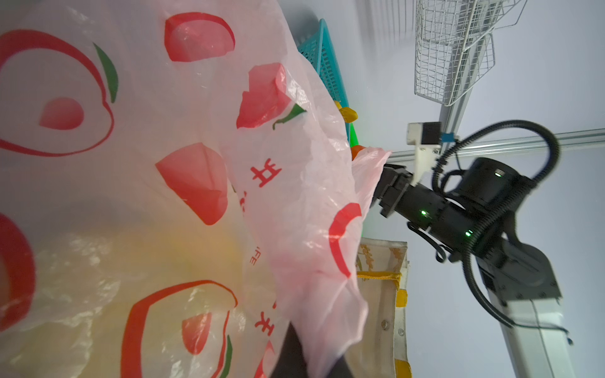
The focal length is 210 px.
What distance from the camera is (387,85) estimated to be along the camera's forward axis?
0.57 m

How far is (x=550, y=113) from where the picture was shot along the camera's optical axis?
1.952ft

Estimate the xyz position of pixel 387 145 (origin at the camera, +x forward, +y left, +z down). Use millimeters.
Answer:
(800, -307, -144)

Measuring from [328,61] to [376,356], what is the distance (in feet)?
1.73

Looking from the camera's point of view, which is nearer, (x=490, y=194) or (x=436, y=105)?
(x=490, y=194)

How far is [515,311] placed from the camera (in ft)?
0.87

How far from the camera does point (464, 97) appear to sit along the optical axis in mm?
537

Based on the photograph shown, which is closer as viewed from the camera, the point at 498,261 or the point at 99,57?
the point at 99,57

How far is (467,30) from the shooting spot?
0.41 metres

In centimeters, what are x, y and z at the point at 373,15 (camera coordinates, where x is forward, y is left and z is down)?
(42.2, -13.4, -31.7)

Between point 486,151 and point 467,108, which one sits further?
point 486,151

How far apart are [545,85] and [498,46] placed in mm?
200

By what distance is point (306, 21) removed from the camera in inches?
17.20

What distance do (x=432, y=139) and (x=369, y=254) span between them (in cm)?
24.7

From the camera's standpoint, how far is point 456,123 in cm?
62.4

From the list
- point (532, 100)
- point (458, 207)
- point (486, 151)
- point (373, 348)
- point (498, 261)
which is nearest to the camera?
point (498, 261)

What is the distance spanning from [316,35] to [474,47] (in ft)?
1.07

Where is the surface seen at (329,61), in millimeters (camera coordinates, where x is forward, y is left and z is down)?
(476, -53, -260)

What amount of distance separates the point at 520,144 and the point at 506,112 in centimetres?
16.8

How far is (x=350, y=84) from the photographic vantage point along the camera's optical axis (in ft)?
1.87

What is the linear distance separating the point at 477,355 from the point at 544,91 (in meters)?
0.68

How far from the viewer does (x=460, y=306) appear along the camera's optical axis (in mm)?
639

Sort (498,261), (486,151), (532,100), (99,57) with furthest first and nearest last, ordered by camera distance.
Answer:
1. (486,151)
2. (532,100)
3. (498,261)
4. (99,57)
